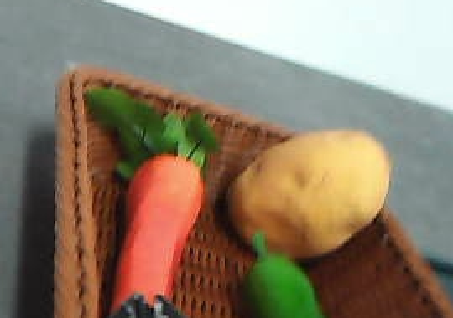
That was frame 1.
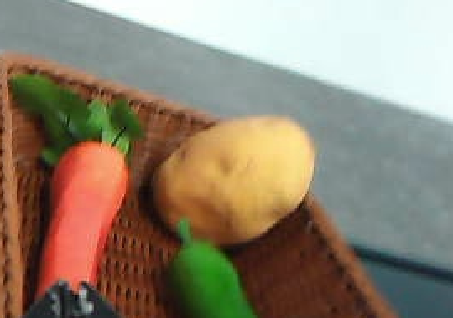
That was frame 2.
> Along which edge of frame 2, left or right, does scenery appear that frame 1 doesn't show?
Right.
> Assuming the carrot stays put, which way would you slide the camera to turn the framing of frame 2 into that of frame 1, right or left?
Left.
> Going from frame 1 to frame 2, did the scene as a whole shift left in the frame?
Yes.
